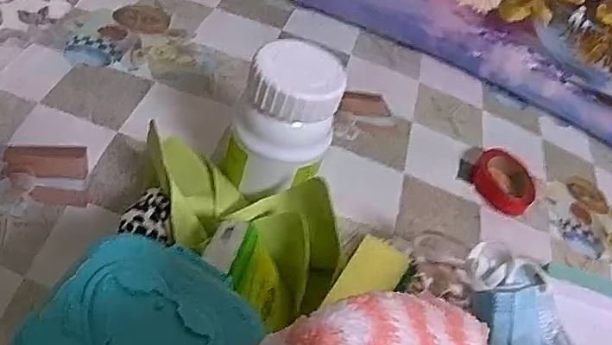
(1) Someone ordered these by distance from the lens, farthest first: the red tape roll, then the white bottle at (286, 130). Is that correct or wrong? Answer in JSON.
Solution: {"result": "correct"}
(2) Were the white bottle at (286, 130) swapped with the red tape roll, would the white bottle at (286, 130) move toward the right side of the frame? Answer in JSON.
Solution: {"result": "yes"}
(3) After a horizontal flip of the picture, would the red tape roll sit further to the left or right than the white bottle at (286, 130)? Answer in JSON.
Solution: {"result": "left"}
